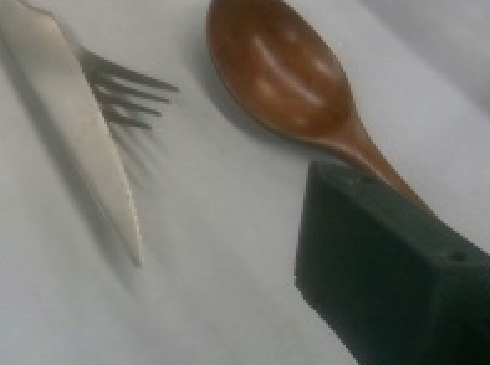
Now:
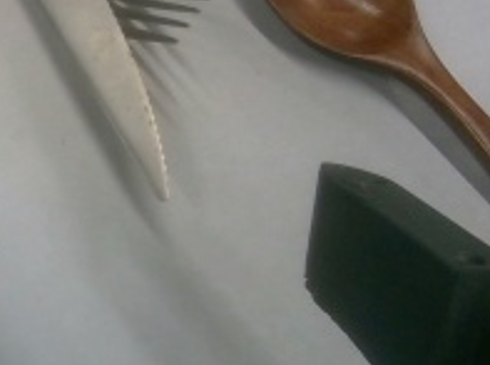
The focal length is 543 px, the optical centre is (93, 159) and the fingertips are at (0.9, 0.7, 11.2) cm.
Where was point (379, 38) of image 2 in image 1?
[323, 123]
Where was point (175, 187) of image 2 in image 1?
[149, 254]
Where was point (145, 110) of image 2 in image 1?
[123, 185]
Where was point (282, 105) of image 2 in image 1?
[242, 181]
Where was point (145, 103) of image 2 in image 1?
[123, 179]
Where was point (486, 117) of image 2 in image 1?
[412, 193]
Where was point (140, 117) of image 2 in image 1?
[118, 192]
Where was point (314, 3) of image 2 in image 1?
[268, 92]
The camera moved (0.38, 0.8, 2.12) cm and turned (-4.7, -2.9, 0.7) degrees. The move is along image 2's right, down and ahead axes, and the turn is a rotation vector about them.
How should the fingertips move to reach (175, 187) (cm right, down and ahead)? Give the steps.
In image 1: (149, 254)
Lens distortion: small
Corrected for the turn = (149, 254) rotated by (4.7, 2.9, -0.7) degrees = (177, 208)
Parallax in y = 208 - 187 = 21 px
Pixels from centre = 208 - 159 = 49 px
Depth = (focal length × move down - pixels from centre × move ahead) / parallax = (543 × 0.8 - 49 × 2.12) / 21 = (434.4 - 103.88) / 21 = 330.52 / 21 = 15.7 cm
Right of the camera = (x - centre x) × depth / focal length = (175 - 93) × 15.7 / 543 = 2.4 cm
Down from the camera = (y - centre y) × depth / focal length = (187 - 159) × 15.7 / 543 = 0.8 cm
From the fingertips = (right, down, depth) - fingertips = (2.4, 0.8, 15.7) - (0.9, 0.7, 11.2) = (1.5, 0.1, 4.5) cm
If I closed now, would that point be between the fingertips? no
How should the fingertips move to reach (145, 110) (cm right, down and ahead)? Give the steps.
In image 1: (123, 185)
Lens distortion: small
Corrected for the turn = (123, 185) rotated by (4.7, 2.9, -0.7) degrees = (151, 140)
Parallax in y = 140 - 110 = 30 px
Pixels from centre = 140 - 159 = -19 px
Depth = (focal length × move down - pixels from centre × move ahead) / parallax = (543 × 0.8 - (-19) × 2.12) / 30 = (434.4 - (-40.28)) / 30 = 474.68 / 30 = 15.8 cm
Right of the camera = (x - centre x) × depth / focal length = (145 - 93) × 15.8 / 543 = 1.5 cm
Down from the camera = (y - centre y) × depth / focal length = (110 - 159) × 15.8 / 543 = -1.4 cm
From the fingertips = (right, down, depth) - fingertips = (1.5, -1.4, 15.8) - (0.9, 0.7, 11.2) = (0.6, -2.1, 4.6) cm
If I closed now, would that point be between the fingertips? no
